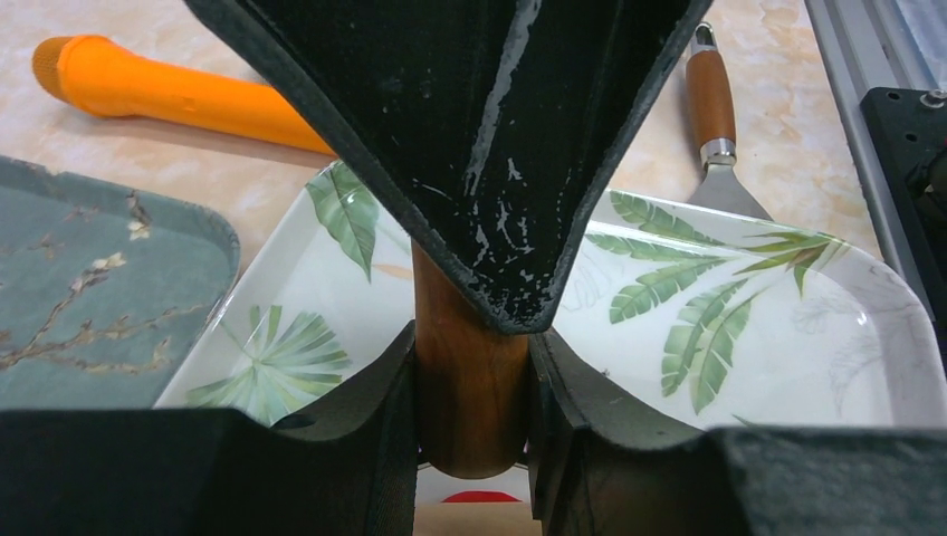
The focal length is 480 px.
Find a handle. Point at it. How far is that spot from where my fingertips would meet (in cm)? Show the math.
Where the fingertips would meet: pixel (481, 330), depth ~ 14.9 cm
Handle: pixel (708, 84), depth ~ 30.1 cm
Ahead = object depth - fingertip depth = 30.1 - 14.9 = 15.2 cm
Right of the fingertips ~ 14.3 cm
Down from the fingertips ~ -13.5 cm
Total distance = sqrt(ahead**2 + right**2 + down**2) = sqrt(15.2**2 + 14.3**2 + (-13.5)**2) = 24.9 cm
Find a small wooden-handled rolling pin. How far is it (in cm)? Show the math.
Position in the image: (471, 357)
Edges: (416, 361), (526, 359)
Apparent size = sqrt((526 - 416)**2 + (361 - 359)**2) = 110 px
Actual size ~ 2.5 cm
Depth = focal length * actual size / apparent size = 480 * 2.5 / 110 = 10.9 cm
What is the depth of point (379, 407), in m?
0.081
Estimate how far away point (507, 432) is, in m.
0.112
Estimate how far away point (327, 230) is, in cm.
26.4
